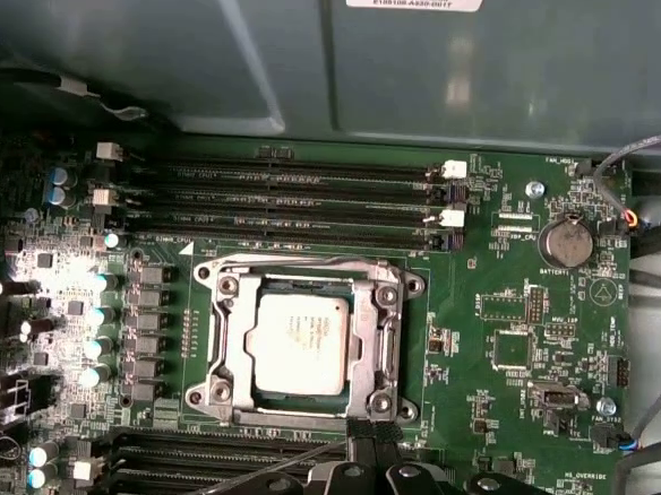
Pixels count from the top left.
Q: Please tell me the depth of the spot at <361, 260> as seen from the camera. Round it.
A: About 8 inches.
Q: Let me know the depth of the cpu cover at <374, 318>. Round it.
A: About 8 inches.
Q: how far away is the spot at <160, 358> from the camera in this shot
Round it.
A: About 8 inches.
